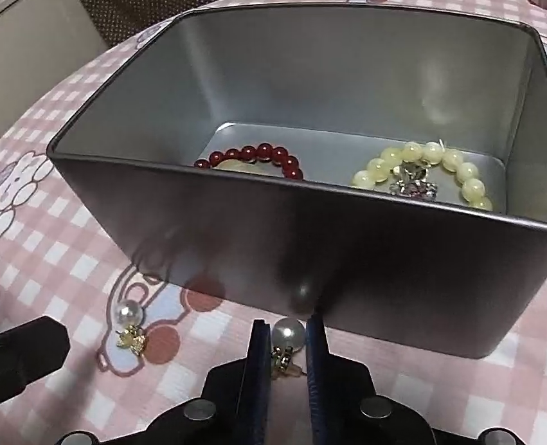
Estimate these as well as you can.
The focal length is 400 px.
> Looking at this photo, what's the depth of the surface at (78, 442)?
6.4 cm or so.
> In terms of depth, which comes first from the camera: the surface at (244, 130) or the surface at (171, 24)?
The surface at (171, 24) is nearer the lens.
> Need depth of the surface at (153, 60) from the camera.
Roughly 14.6 cm from the viewpoint.
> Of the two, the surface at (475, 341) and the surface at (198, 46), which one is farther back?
The surface at (198, 46) is more distant.
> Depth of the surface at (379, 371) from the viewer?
Somewhere near 11.6 cm.
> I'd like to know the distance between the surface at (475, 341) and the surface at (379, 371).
Roughly 3.2 cm.
